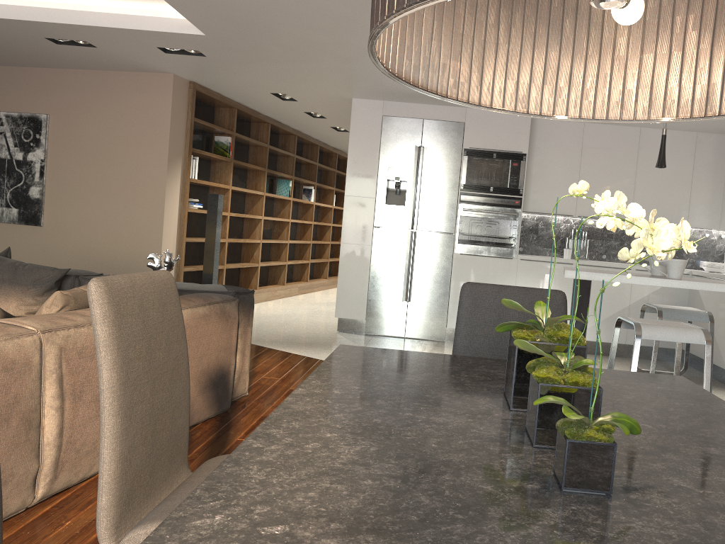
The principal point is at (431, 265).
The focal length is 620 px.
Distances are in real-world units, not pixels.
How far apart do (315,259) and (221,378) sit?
7401 mm

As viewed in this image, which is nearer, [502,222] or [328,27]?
[328,27]

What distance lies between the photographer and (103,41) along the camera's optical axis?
5.24 m

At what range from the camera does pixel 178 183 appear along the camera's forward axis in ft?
21.2

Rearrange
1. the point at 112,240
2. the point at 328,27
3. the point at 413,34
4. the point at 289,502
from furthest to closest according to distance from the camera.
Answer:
the point at 112,240 → the point at 328,27 → the point at 413,34 → the point at 289,502

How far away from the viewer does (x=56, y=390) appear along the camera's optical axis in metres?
2.25

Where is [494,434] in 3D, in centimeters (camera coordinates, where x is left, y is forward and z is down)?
(-12, 114, 31)

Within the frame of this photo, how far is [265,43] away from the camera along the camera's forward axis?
4877mm

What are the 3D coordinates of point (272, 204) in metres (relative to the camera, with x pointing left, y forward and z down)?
(2.36, 9.25, -0.91)

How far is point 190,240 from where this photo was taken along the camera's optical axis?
6721mm

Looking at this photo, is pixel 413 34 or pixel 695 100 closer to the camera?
pixel 413 34

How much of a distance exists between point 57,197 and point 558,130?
5.35 meters

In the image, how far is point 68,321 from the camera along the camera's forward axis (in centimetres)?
239

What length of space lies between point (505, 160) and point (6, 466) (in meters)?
5.35

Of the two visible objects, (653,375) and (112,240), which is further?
(112,240)

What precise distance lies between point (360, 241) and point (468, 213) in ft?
3.90

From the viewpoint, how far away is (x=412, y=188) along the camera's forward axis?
21.8 ft

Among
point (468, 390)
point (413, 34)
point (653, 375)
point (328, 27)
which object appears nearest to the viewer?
point (413, 34)

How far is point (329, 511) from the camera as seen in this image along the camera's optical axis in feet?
2.53

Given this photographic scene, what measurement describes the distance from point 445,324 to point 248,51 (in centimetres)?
331

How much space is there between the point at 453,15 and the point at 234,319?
116 inches

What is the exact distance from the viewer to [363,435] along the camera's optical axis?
42.2 inches

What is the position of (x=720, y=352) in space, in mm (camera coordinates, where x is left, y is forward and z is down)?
(-2674, 5757, 800)
